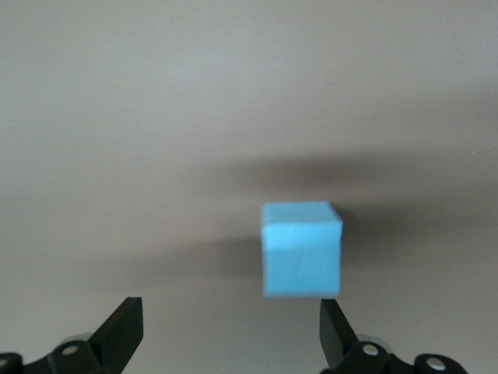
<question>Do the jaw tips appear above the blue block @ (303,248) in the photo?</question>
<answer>no</answer>
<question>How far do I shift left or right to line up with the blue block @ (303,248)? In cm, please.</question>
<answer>4.8 cm to the right</answer>
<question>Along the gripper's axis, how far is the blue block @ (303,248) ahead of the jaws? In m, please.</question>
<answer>0.059 m</answer>
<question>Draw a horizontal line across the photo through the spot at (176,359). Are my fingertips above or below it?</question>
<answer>above</answer>
